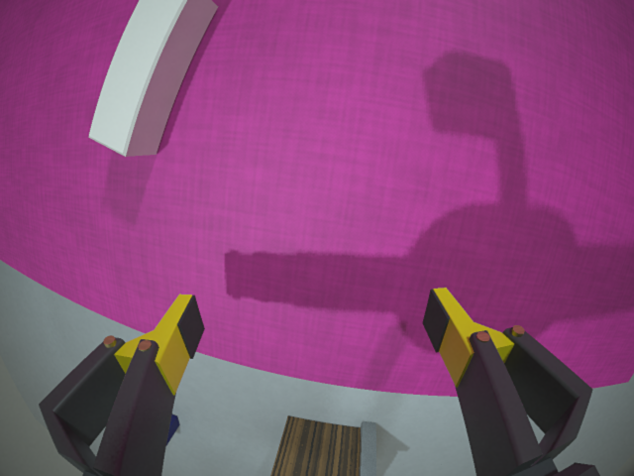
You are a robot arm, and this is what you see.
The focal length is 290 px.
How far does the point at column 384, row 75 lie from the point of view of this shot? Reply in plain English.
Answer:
From where the picture was taken, the point at column 384, row 75 is about 10.4 cm away.
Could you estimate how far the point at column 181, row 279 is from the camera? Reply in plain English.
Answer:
The point at column 181, row 279 lies at roughly 14.2 cm from the camera.
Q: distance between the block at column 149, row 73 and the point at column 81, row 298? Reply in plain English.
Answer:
The block at column 149, row 73 and the point at column 81, row 298 are 16.8 cm apart.
